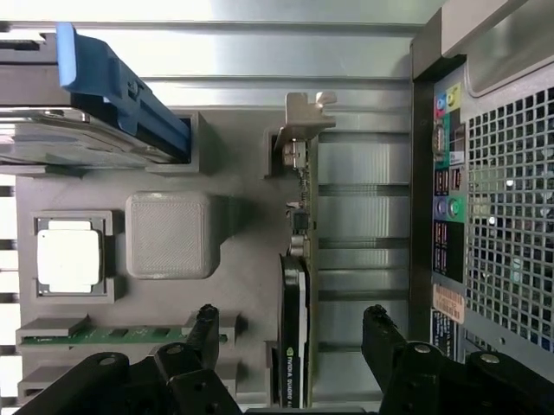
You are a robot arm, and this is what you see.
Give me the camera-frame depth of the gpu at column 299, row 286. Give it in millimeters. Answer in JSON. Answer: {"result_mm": 174}
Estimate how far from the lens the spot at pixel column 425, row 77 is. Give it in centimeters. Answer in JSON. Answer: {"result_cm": 22.8}
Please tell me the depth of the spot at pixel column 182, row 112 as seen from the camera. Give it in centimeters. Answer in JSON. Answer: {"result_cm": 20.6}
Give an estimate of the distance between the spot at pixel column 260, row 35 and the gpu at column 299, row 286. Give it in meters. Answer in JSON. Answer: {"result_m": 0.186}
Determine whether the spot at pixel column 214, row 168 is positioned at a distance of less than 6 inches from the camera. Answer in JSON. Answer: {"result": false}
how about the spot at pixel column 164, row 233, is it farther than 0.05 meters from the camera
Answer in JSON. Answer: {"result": true}
